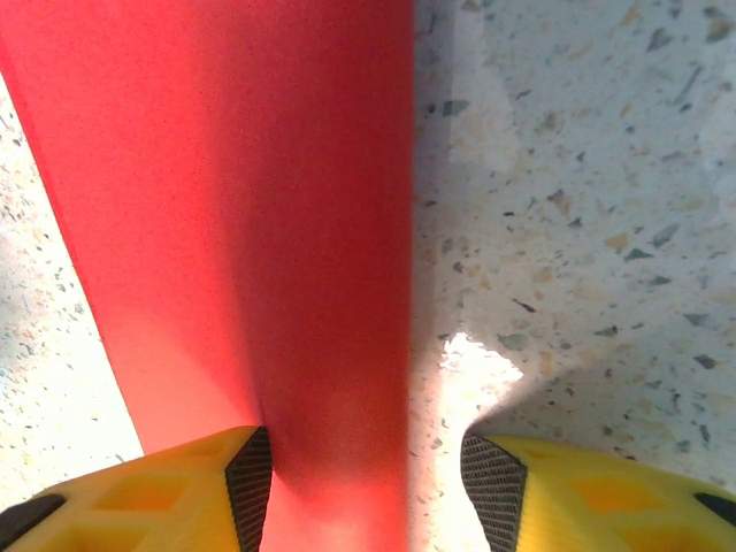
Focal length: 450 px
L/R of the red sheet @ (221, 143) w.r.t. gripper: left
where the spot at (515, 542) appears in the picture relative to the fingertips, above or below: below
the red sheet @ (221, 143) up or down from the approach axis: up
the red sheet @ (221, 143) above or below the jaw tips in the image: above
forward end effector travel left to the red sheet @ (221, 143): 12 mm
